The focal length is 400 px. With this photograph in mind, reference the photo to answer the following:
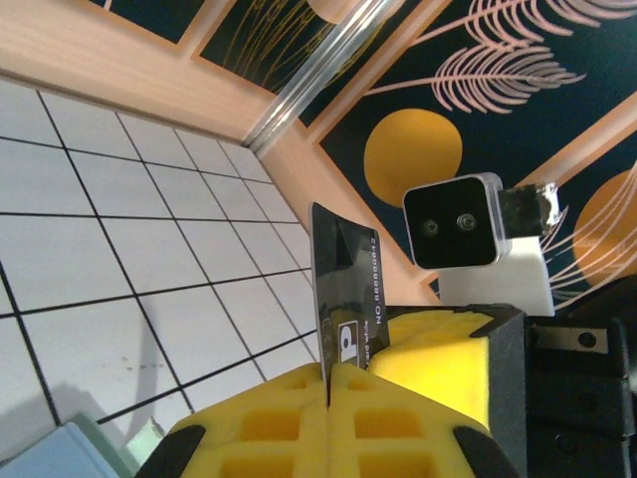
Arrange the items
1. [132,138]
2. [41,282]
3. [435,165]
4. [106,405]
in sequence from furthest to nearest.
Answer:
[435,165]
[132,138]
[41,282]
[106,405]

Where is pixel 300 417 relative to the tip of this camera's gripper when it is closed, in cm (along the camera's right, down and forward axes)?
(-0.4, -0.3, -2.5)

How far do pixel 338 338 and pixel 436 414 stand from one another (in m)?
0.031

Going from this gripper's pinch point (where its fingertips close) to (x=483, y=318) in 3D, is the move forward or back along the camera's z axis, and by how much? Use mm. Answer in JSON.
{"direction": "forward", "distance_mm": 51}

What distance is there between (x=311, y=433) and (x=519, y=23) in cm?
74.0

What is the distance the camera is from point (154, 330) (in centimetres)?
37.2

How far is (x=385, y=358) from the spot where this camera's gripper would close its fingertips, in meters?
0.029

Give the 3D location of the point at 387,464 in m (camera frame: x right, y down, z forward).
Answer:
(0.011, 0.034, 0.059)

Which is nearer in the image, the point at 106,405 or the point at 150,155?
the point at 106,405

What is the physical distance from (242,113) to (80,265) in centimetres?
50.2

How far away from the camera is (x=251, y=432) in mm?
73

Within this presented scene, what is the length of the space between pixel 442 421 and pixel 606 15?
72.6 centimetres

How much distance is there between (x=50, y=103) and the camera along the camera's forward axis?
1.543ft

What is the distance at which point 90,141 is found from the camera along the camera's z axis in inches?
18.82

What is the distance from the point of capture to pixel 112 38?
0.513 meters

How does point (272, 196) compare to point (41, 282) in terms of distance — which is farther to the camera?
point (272, 196)

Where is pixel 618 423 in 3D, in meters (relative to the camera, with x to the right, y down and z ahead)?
(0.103, 0.062, 0.133)

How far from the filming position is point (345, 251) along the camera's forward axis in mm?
102

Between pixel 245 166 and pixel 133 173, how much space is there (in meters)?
0.270

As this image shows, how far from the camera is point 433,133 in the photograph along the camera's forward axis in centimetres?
68.7

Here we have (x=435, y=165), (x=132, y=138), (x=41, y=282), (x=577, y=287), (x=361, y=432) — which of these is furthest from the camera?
(x=435, y=165)

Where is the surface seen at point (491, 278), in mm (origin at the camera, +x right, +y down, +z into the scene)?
(82, 17, 184)

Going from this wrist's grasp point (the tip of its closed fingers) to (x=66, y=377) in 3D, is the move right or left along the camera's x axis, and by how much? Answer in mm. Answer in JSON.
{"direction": "left", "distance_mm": 188}

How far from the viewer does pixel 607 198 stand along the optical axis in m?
0.564

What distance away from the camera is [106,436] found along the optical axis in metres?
0.284

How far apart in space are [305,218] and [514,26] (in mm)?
489
